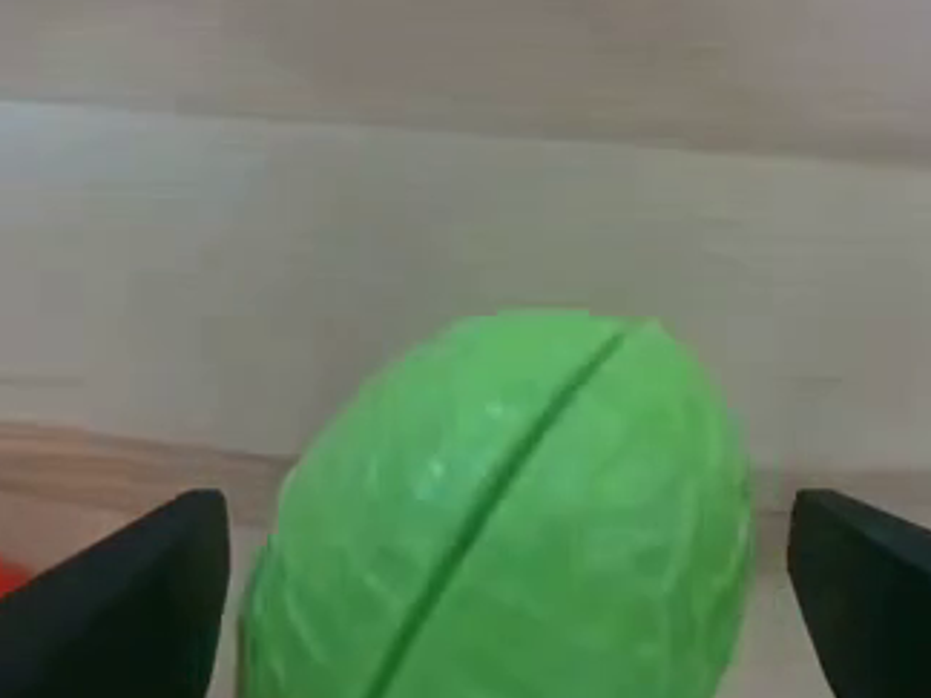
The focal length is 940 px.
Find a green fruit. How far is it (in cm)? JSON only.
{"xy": [492, 613], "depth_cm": 7.6}
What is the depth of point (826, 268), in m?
0.10
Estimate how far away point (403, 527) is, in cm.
7.7
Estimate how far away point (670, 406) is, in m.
0.08
